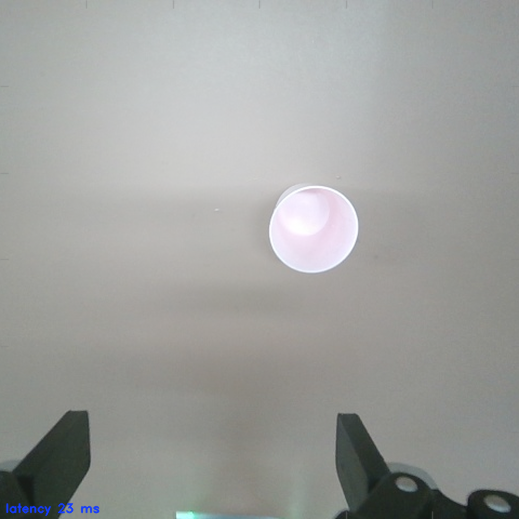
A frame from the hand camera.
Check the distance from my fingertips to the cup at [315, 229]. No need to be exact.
310 millimeters
